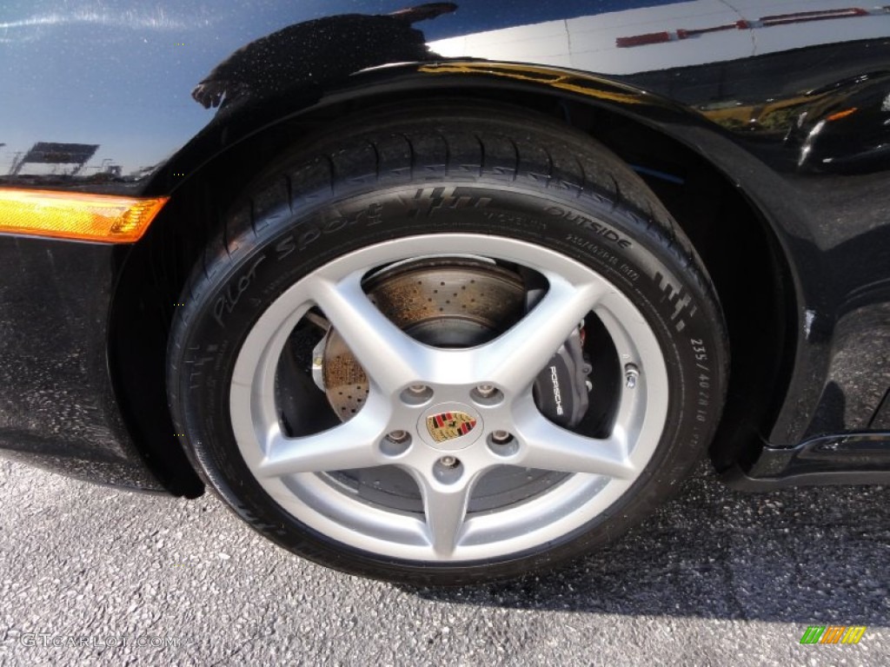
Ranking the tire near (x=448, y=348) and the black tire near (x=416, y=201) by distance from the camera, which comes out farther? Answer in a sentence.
The tire is farther.
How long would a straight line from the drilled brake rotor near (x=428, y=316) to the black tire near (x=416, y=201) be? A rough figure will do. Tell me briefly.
Just about 21cm.
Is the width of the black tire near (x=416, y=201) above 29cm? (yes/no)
yes
